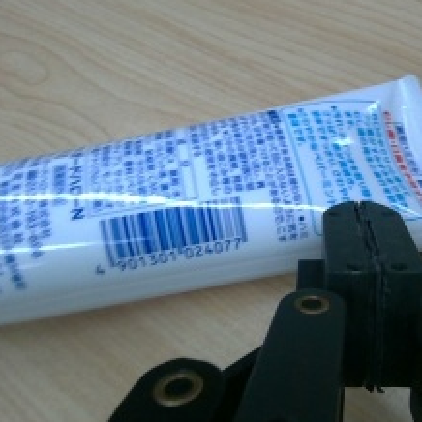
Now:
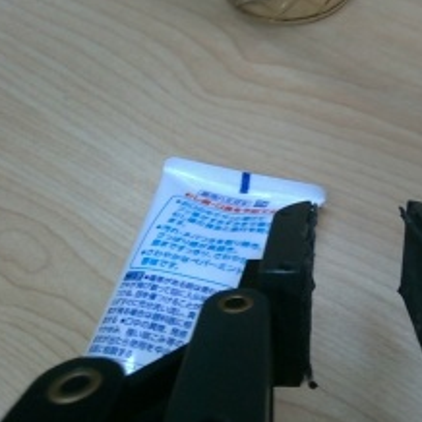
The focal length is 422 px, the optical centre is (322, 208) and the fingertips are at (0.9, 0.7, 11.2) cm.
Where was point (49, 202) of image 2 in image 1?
[48, 29]
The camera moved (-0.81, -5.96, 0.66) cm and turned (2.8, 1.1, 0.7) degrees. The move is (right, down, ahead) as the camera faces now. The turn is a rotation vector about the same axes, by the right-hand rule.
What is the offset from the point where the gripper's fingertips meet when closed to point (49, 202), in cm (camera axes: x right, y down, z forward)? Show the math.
Same point in image 1: (48, 29)
Lens distortion: small
With the camera's turn undone = (48, 29) rotated by (-2.8, -1.1, -0.7) degrees = (40, 54)
Shift in y = 54 - 202 = -148 px
Pixels from centre = 54 - 208 = -154 px
Depth = (focal length × move down - pixels from centre × move ahead) / shift = (422 × (-5.96) - (-154) × 0.66) / (-148) = (-2515.12 - (-101.64)) / (-148) = -2413.48 / (-148) = 16.3 cm
Right of the camera = (x - centre x) × depth / focal length = (49 - 322) × 16.3 / 422 = -10.5 cm
Down from the camera = (y - centre y) × depth / focal length = (202 - 208) × 16.3 / 422 = -0.2 cm
Offset = (right, down, depth) - fingertips = (-10.5, -0.2, 16.3) - (0.9, 0.7, 11.2) = (-11.4, -0.9, 5.1) cm
Between the fingers? no
